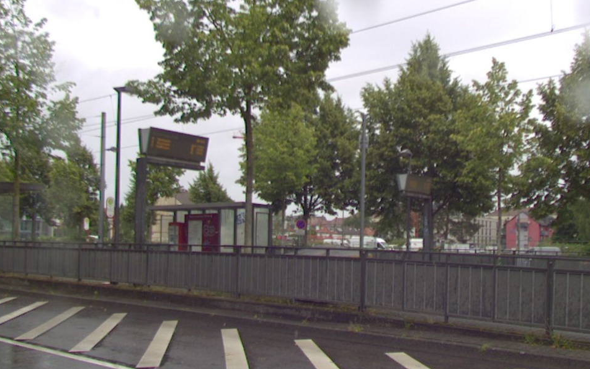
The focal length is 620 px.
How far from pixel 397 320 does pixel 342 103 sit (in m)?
35.3

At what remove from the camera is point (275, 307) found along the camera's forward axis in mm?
10339

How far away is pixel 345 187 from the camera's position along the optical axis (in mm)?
38781

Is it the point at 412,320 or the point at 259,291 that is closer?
the point at 412,320

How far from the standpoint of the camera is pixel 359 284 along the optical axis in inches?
367

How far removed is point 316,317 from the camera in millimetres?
9598

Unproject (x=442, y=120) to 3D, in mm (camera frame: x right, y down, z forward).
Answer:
(7605, -3189, 31858)

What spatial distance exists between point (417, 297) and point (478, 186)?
24.3 metres

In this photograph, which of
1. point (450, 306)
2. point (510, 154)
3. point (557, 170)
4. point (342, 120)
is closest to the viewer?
point (450, 306)

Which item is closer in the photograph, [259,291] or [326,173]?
[259,291]

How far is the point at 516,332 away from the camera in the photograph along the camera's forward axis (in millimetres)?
7633

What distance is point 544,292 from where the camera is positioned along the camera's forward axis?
24.3ft

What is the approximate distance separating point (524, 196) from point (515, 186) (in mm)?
854

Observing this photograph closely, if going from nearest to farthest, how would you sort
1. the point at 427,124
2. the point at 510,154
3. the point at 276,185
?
the point at 510,154 < the point at 276,185 < the point at 427,124

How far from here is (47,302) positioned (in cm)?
1433

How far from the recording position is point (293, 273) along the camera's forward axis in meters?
10.3

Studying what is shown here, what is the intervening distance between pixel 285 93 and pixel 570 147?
75.6 ft

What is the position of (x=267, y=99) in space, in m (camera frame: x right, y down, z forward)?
(-0.46, -1.43, 10.91)

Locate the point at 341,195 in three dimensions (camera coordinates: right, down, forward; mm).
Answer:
(2981, 670, 39050)

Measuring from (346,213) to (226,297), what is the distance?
32108 millimetres

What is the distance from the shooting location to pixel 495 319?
7.79m

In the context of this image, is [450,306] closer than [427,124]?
Yes

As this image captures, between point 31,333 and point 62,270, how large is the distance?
20.6 feet
